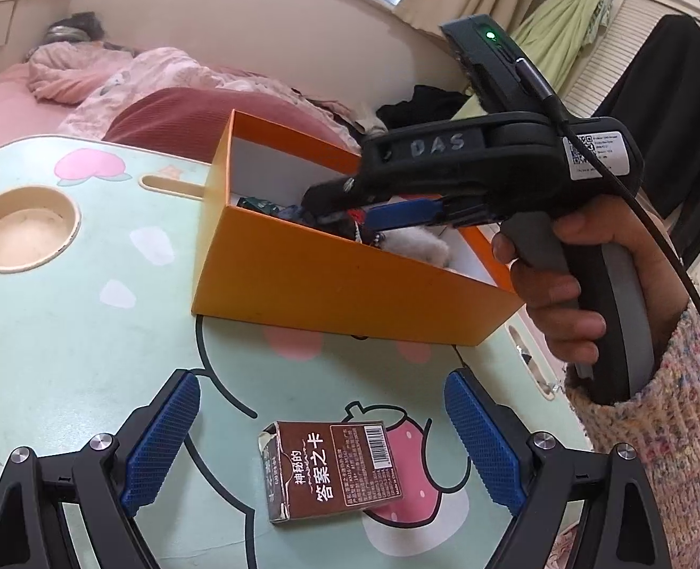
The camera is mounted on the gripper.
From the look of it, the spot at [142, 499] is 0.057 metres from the camera.
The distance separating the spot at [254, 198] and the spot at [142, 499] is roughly 0.225 metres.
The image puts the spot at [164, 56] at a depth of 0.508 metres.
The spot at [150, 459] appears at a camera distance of 0.068 metres.
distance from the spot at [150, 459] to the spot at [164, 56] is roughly 0.786 metres
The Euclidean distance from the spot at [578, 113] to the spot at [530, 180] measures 1.190 metres.
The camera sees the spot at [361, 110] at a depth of 1.330 metres.
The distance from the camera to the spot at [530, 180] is 0.112 metres.
